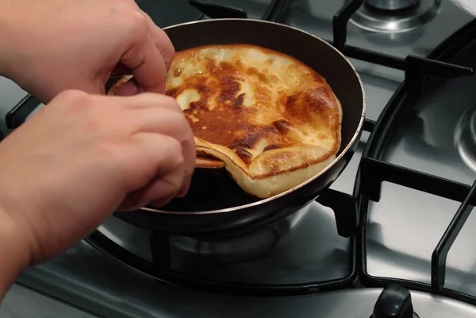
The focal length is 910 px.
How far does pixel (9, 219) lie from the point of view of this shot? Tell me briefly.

The scene depth at pixel (9, 219) is 525 mm.

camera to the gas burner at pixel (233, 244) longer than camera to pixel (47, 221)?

Yes.

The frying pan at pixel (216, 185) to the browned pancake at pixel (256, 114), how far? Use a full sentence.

The segment joining the frying pan at pixel (216, 185) and the browned pancake at pixel (256, 114) has a length of 79 mm.

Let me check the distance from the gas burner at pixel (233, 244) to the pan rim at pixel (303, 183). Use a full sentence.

Taking depth into account, the gas burner at pixel (233, 244) and the pan rim at pixel (303, 183) are 95 mm apart.

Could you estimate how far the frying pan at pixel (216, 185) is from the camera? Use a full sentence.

The frying pan at pixel (216, 185) appears at a camera distance of 680 mm.

